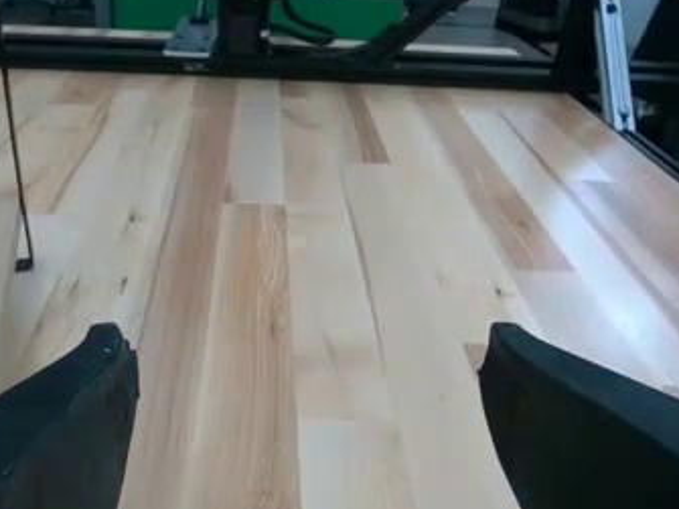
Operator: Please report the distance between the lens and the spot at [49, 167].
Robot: The camera is 40.2 cm from the spot at [49, 167].
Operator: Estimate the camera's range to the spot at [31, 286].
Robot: Somewhere near 29.8 cm.
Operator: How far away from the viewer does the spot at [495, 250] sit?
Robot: About 37.1 cm from the camera.
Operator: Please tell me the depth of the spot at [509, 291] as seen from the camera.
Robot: Estimated at 34.1 cm.
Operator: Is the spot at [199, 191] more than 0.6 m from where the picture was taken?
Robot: no
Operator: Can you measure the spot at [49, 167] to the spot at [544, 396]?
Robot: Approximately 38.5 cm.
